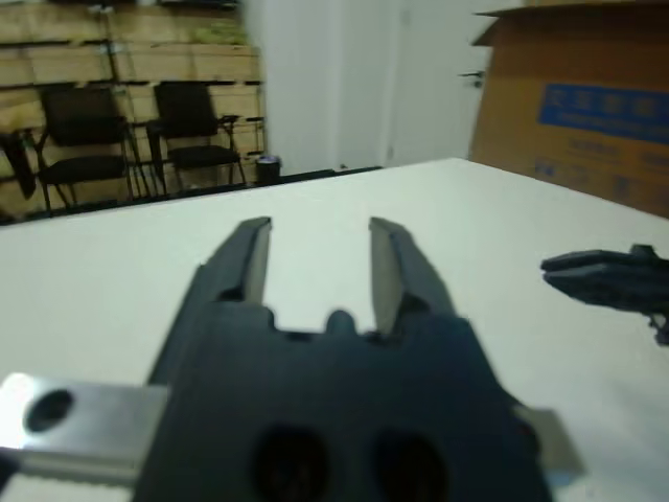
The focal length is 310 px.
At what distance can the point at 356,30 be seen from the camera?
2212mm

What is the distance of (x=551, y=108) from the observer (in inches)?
29.70

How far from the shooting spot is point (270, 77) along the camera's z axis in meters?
2.210

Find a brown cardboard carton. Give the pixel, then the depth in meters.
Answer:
[585,94], 0.685 meters

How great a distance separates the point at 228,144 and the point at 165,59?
677mm

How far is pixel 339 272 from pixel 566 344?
0.753 ft

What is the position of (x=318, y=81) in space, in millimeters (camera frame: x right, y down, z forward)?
(-4, -1290, 2310)

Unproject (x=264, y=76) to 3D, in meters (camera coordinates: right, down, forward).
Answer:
(-0.388, -1.270, 2.220)

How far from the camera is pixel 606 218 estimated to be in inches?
21.36

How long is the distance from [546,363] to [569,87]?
2.533 ft

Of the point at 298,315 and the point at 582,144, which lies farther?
the point at 582,144

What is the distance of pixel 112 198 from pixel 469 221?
2.477m

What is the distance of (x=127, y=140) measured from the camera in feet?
7.090

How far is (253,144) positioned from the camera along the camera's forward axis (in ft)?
8.344

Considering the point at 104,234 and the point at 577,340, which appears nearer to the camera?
the point at 577,340

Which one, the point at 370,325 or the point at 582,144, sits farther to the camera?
the point at 582,144

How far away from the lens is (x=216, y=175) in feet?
8.131

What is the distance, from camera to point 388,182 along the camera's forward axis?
66.9 centimetres
